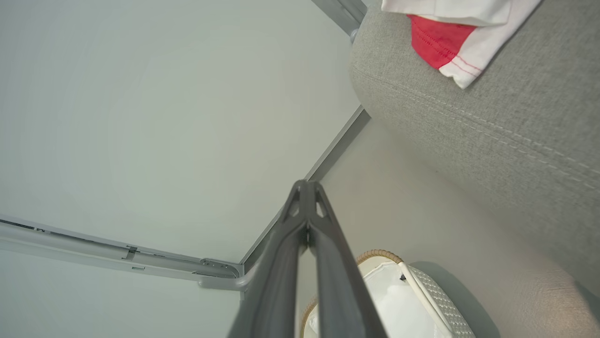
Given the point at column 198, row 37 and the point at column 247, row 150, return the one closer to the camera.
the point at column 198, row 37

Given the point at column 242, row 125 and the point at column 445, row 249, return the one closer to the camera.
the point at column 445, row 249

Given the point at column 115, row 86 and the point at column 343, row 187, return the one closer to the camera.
the point at column 115, row 86

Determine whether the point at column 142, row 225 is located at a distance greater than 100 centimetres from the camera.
no

